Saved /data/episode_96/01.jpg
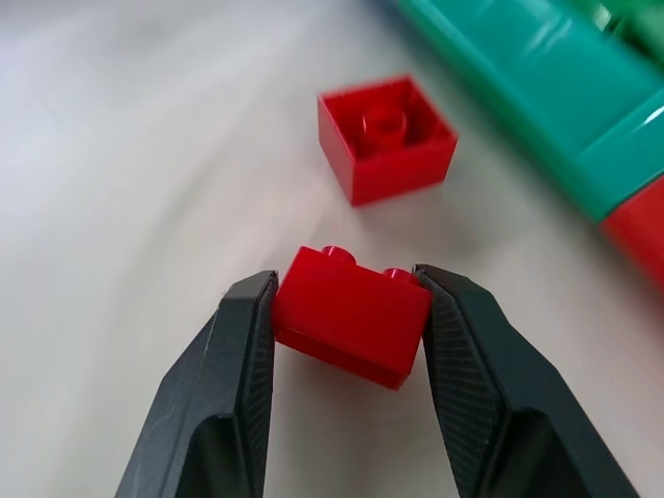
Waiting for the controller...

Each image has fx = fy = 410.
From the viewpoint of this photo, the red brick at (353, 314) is 8.5 cm away.
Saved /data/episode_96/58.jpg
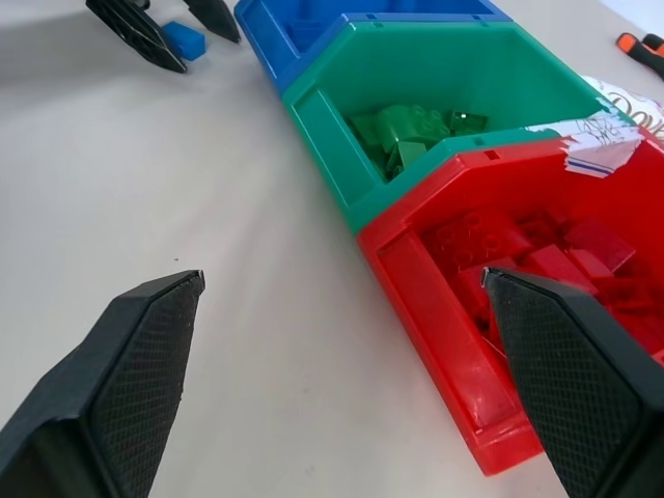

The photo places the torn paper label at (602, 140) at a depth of 22.2 cm.
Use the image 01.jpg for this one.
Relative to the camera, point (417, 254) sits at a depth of 12.8 cm.
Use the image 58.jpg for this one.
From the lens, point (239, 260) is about 23.3 cm away.
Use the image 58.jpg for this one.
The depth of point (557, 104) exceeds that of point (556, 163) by 5.4 cm.
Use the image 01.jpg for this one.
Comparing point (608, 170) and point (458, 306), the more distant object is point (608, 170).
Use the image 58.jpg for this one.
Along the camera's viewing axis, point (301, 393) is 19.2 cm out.
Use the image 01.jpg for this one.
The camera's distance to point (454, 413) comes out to 7.3 cm.
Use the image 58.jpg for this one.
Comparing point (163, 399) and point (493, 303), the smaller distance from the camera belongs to point (163, 399).
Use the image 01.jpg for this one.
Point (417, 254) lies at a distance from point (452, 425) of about 6.2 cm.
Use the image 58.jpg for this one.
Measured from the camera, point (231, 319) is 21.0 cm away.
